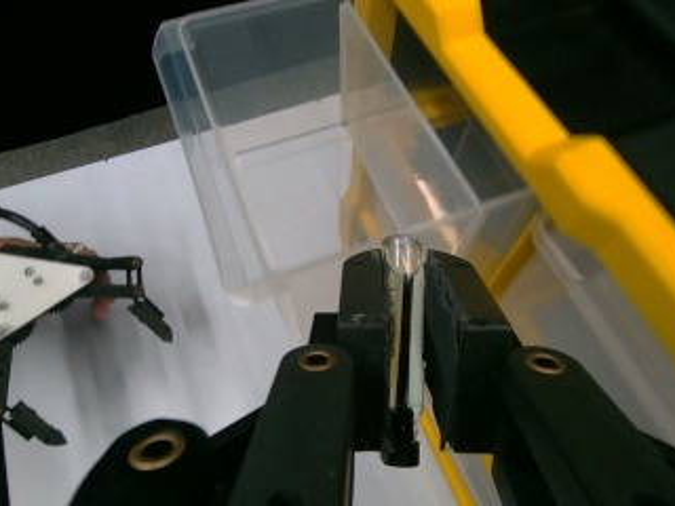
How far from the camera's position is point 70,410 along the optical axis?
39.1cm

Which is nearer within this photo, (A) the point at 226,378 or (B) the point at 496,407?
(B) the point at 496,407

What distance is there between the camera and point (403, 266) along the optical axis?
3.65 inches

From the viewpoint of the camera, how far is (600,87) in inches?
5.69

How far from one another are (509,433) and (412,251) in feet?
0.130

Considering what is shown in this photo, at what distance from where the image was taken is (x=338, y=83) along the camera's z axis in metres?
0.231

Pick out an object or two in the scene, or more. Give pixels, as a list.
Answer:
- small clear tube (406, 317)

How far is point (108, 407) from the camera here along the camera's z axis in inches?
15.45

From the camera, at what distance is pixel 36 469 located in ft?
1.213

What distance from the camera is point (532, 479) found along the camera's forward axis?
6.3cm

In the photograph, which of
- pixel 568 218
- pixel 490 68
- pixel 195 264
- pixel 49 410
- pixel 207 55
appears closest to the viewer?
pixel 568 218

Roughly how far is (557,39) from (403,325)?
12.9cm

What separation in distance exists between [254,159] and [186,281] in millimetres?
158

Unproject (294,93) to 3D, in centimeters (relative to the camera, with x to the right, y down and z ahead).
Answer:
(-2.1, -7.9, 22.7)

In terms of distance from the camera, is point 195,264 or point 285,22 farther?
point 195,264

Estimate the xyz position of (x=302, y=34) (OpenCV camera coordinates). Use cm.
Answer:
(-1.5, -9.7, 20.3)

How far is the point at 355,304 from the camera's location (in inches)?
3.19

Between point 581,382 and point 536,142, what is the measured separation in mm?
91
